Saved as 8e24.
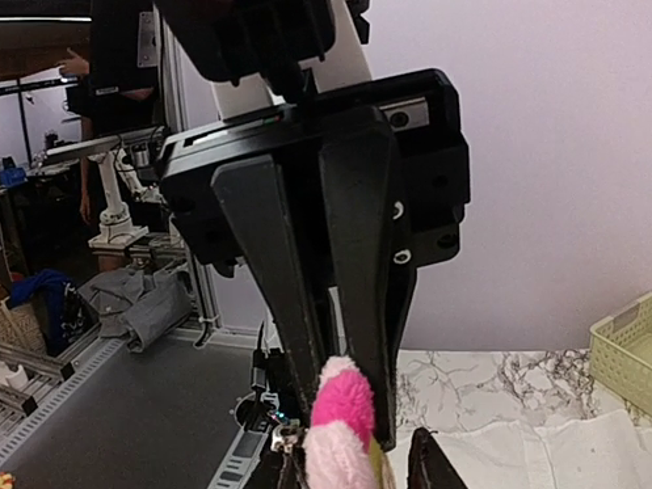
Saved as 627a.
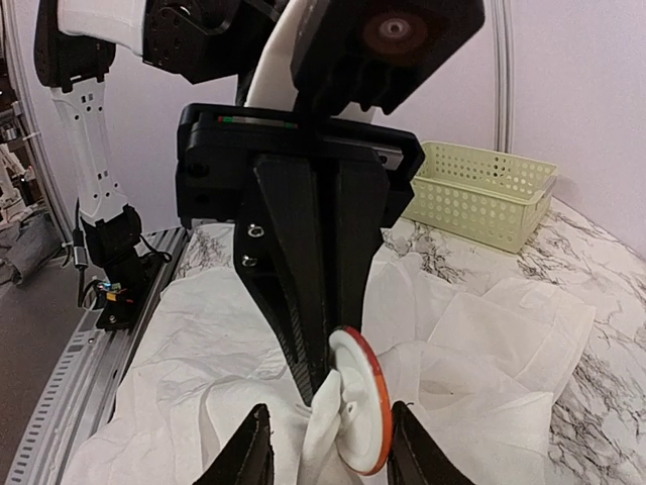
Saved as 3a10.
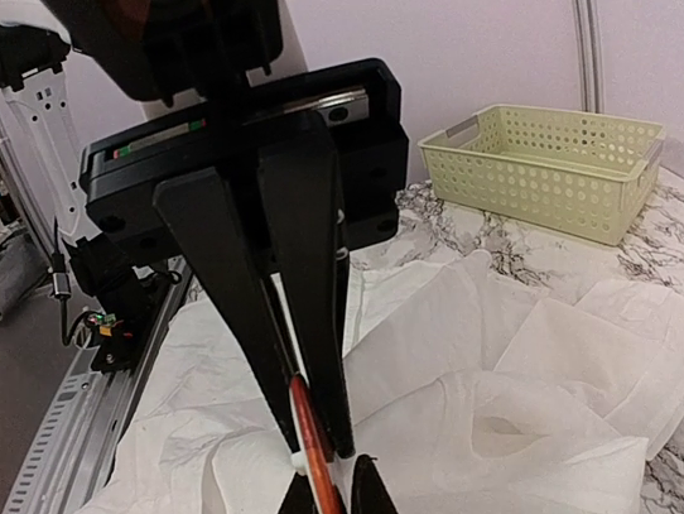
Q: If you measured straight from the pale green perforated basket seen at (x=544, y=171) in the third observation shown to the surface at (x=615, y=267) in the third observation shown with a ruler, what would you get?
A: 12.6 centimeters.
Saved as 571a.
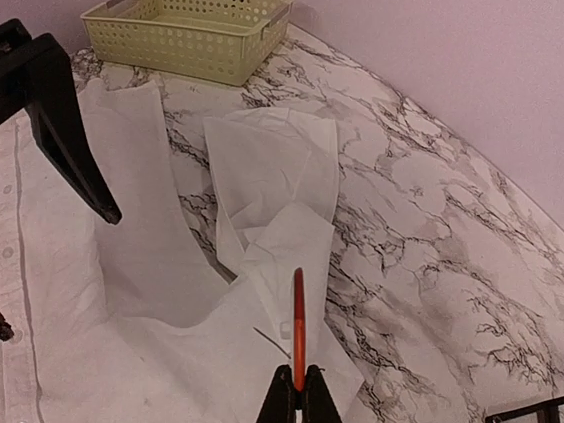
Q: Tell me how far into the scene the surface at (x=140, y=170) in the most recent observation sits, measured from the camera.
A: 33.0 centimeters.
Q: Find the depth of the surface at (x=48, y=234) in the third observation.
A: 67.9 centimeters.
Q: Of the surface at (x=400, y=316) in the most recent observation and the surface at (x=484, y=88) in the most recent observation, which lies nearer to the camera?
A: The surface at (x=400, y=316) in the most recent observation.
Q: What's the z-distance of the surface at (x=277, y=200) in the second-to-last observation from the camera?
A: 10.2 centimeters.
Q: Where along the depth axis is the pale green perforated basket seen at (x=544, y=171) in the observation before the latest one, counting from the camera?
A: 42.0 centimeters.
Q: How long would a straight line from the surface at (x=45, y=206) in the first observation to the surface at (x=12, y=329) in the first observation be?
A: 269.7 centimeters.
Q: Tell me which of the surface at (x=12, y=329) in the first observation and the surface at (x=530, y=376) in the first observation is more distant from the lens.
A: The surface at (x=12, y=329) in the first observation.
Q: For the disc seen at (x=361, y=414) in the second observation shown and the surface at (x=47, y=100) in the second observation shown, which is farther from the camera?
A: The surface at (x=47, y=100) in the second observation shown.
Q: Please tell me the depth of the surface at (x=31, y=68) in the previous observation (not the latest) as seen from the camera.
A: 31.2 centimeters.
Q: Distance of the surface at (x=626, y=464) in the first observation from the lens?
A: 42.0 centimeters.
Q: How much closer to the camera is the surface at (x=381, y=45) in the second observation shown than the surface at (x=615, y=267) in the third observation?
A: 30.3 centimeters.
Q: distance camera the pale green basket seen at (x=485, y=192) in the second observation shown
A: 42.7 centimeters.
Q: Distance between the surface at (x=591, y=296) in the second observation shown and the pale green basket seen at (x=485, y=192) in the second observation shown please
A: 20.0 centimeters.
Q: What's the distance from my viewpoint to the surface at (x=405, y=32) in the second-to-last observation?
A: 57.5 centimeters.
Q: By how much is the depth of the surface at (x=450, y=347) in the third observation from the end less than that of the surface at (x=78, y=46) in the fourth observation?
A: 19.3 centimeters.
